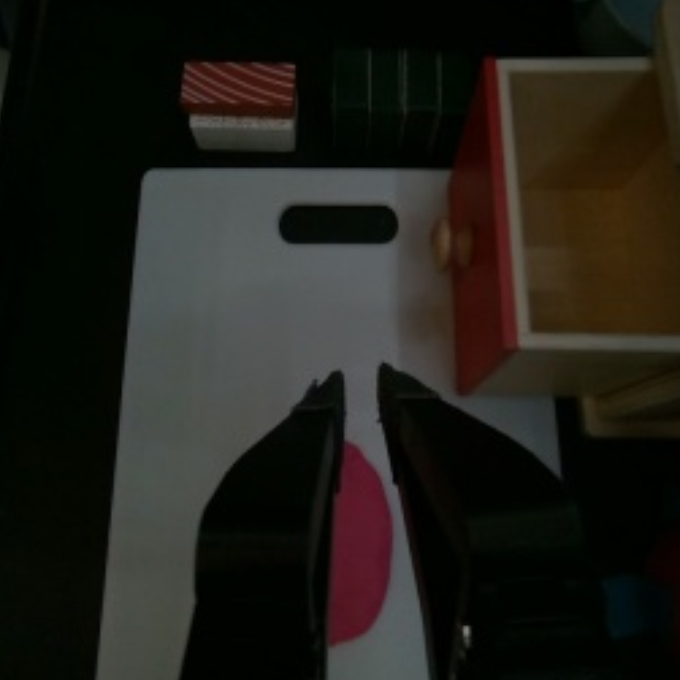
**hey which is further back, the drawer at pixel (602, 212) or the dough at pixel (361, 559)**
The drawer.

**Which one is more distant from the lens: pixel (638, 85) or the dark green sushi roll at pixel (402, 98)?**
The dark green sushi roll at pixel (402, 98).

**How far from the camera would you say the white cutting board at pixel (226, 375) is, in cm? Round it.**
27 cm.

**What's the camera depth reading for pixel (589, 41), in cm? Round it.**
32 cm.

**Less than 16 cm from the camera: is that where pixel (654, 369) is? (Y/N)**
N.

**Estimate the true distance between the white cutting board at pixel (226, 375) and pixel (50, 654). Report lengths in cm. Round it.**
15 cm.

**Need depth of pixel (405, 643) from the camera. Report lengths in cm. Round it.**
23 cm.

